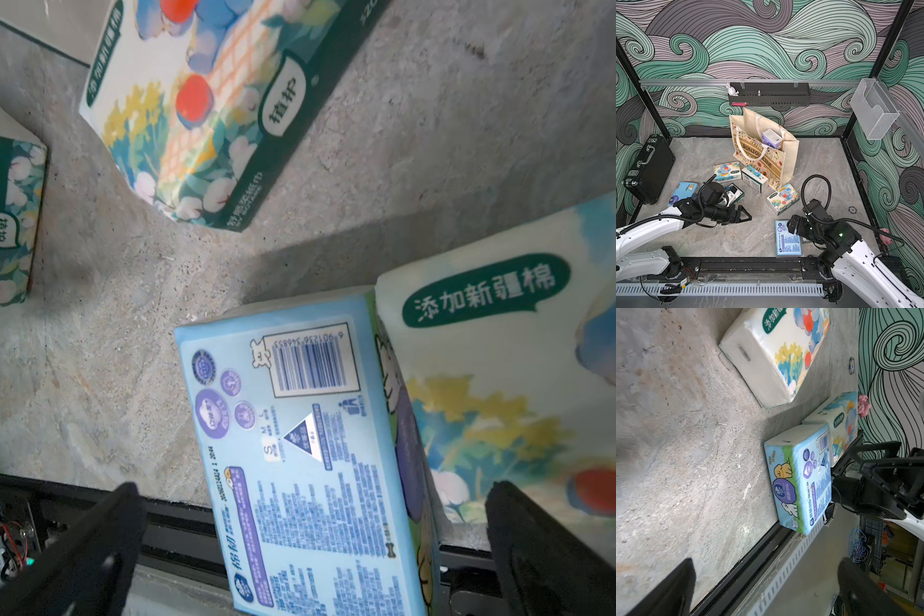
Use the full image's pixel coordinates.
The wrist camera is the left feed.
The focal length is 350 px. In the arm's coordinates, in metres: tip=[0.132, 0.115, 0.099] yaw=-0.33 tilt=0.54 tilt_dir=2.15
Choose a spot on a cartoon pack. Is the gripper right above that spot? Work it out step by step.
Cartoon pack: at (605, 373)
Spot straight below the gripper: (356, 432)
Offset right in the picture ≈ 0.071 m
Offset up in the picture ≈ 0.033 m
Picture right, in the arm's axes = (cos(yaw), sin(yaw)) = (cos(-0.33), sin(-0.33)) = (0.946, -0.324)
Picture up, in the arm's axes = (-sin(yaw), cos(yaw)) = (0.324, 0.946)
Move = offset right × picture right + offset up × picture up = 0.071 × (0.946, -0.324) + 0.033 × (0.324, 0.946) = (0.078, 0.008) m
New position = tip + move = (0.132, 0.115) + (0.078, 0.008) = (0.210, 0.123) m
Distance to move = √(0.078² + 0.008²) = 0.078 m
Lined up (within 0.02 m)? 0.078 ≥ 0.02, so no
